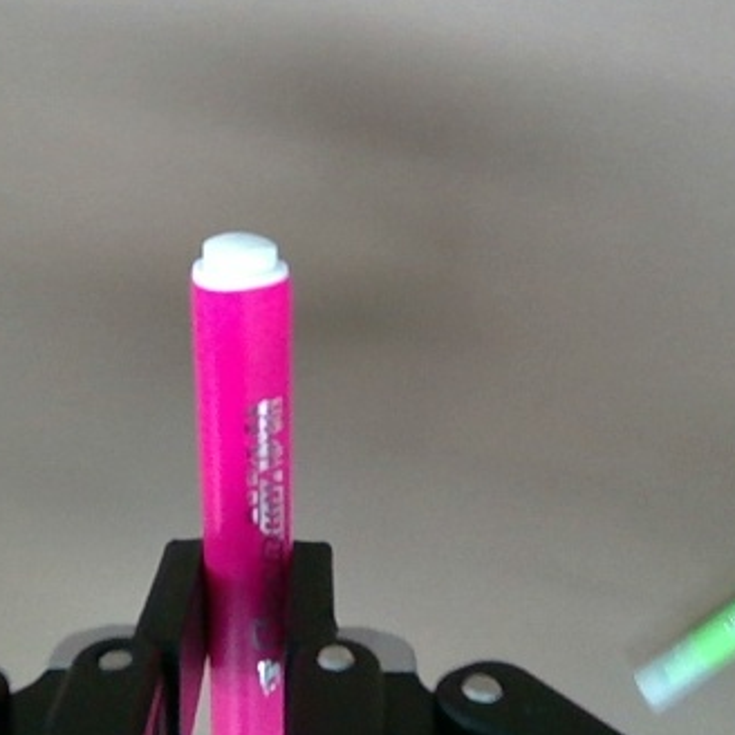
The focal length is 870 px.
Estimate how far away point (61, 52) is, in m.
0.326
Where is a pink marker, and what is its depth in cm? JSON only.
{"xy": [240, 290], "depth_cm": 12.6}
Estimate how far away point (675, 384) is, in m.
0.357
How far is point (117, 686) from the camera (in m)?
0.112
